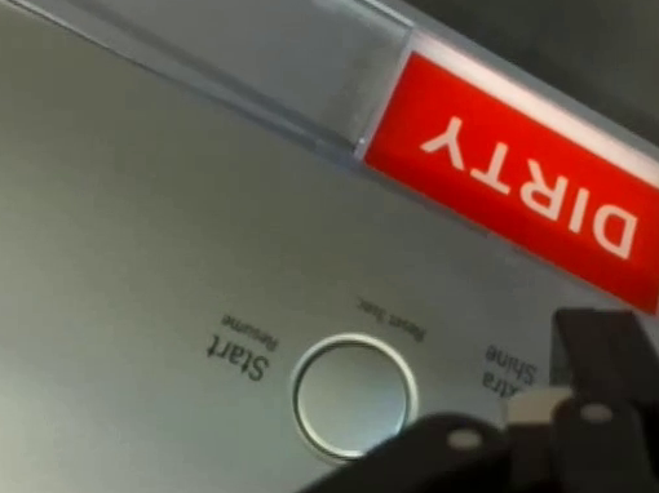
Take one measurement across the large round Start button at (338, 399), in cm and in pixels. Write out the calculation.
Actual size ≈ 2.3 cm
Edges: (299, 424), (403, 360)
Apparent size = √((403 - 299)² + (424 - 360)²) = 122 px
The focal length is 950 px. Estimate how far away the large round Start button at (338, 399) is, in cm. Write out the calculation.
Distance = focal length × actual size / apparent size = 950 × 2.3 / 122 = 17.9 cm
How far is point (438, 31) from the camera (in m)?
0.22
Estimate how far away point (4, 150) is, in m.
0.17
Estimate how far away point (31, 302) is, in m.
0.16
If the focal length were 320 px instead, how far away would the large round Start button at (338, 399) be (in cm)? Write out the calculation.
Distance = focal length × actual size / apparent size = 320 × 2.3 / 122 = 6.0 cm
